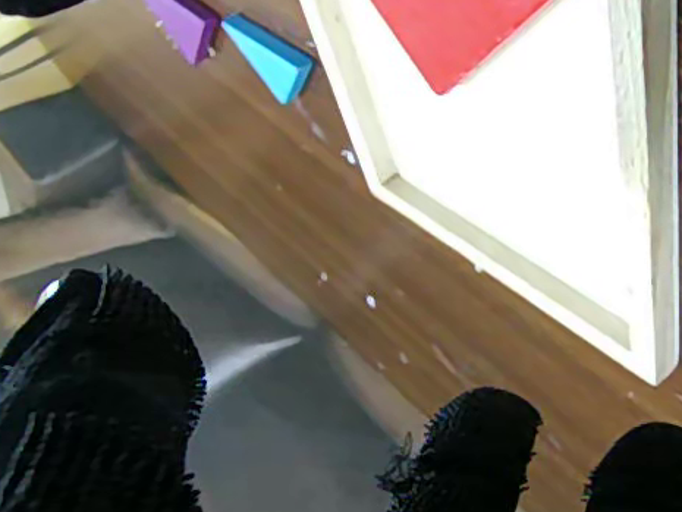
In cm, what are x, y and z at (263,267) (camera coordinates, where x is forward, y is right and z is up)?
(77.3, -6.6, -1.2)

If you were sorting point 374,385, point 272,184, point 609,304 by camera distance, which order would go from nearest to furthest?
point 609,304 < point 272,184 < point 374,385

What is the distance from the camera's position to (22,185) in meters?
0.984

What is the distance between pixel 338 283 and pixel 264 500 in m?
0.174

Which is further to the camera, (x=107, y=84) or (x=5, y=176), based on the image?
(x=5, y=176)

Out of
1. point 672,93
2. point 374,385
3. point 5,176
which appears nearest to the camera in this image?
point 672,93

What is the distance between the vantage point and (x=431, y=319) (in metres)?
0.439

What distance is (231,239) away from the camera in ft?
2.674

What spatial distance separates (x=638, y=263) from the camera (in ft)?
0.697

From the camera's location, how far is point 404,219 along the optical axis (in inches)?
15.02

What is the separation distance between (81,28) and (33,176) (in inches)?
10.34

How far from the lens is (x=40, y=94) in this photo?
1.095m

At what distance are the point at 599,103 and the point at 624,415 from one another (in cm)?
15.7

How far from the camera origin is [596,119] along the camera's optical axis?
0.203 meters

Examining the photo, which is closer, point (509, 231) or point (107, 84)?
point (509, 231)

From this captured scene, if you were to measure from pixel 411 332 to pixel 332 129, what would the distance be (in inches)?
6.04

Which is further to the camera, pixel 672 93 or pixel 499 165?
pixel 499 165

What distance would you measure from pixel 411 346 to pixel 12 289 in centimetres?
49.8

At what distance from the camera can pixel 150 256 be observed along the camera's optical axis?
2.764ft

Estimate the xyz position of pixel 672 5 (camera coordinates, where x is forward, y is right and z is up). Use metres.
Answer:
(0.158, 0.069, 0.053)

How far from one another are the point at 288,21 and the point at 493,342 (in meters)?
0.171

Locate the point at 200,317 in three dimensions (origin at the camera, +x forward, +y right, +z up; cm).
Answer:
(76.0, -11.9, -5.6)

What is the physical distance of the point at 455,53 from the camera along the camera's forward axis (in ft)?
0.762
